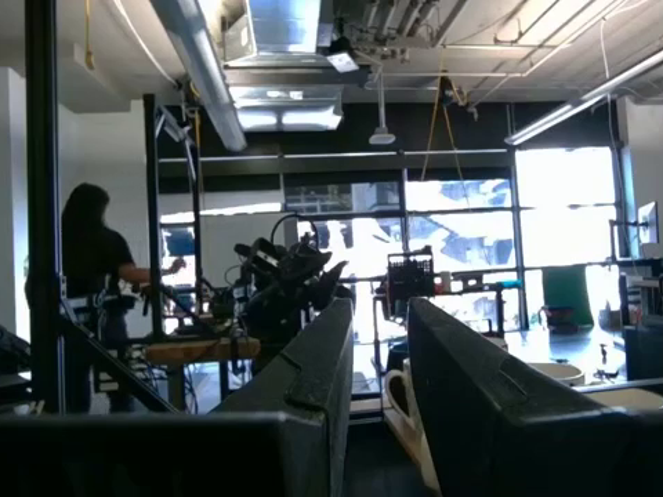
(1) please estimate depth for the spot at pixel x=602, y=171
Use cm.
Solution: roughly 375.3 centimetres
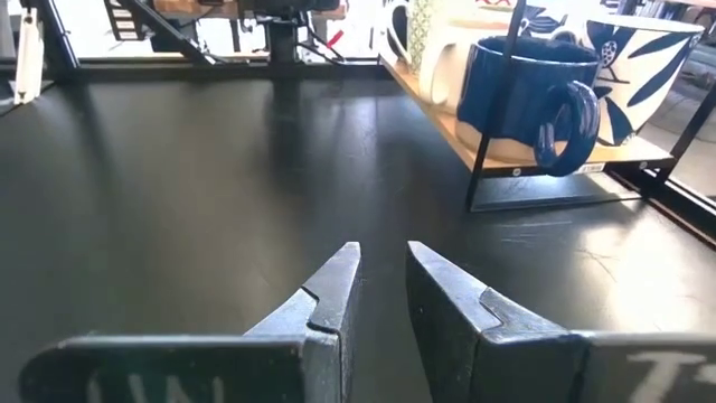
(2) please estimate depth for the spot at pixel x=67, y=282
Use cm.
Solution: roughly 23.9 centimetres
